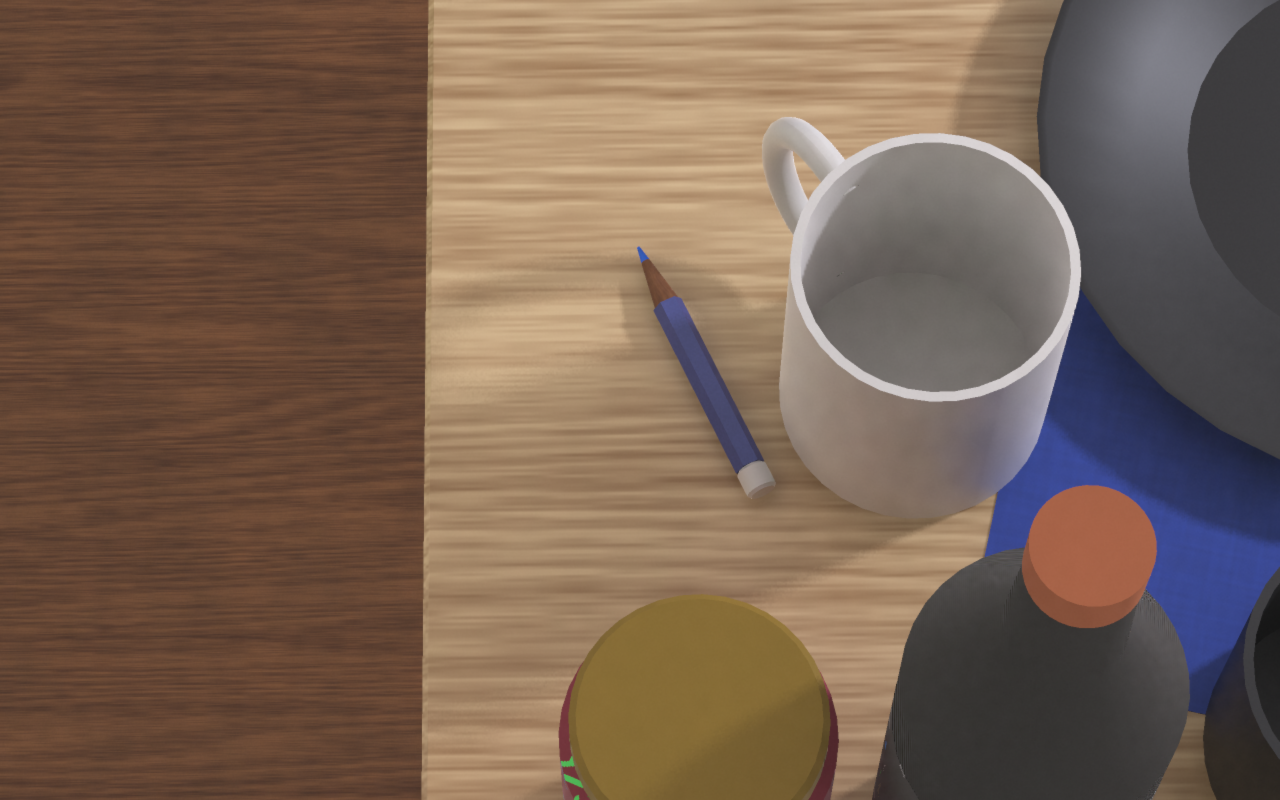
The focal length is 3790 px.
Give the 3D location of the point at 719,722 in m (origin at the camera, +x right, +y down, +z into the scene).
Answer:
(0.022, 0.087, 1.028)

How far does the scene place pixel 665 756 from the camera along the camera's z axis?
102.5 cm

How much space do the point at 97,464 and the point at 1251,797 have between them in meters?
1.193

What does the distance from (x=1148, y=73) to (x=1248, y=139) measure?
3.9cm

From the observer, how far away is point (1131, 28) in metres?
1.251

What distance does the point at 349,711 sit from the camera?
7.094 ft

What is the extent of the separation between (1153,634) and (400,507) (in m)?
1.265

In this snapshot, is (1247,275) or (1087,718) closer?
(1087,718)

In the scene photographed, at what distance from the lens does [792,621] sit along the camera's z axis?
1195mm

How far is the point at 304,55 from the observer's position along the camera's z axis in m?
2.308

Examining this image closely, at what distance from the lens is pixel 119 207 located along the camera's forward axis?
227.3 cm

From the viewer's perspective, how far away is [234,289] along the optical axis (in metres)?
2.254

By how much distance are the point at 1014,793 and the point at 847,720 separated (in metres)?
0.212

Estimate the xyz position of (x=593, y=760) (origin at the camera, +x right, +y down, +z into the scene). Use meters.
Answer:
(-0.013, 0.097, 1.025)

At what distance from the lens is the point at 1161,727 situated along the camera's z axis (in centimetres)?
97.7

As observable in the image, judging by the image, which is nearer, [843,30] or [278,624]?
[843,30]

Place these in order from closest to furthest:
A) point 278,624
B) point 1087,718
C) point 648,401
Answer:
point 1087,718
point 648,401
point 278,624
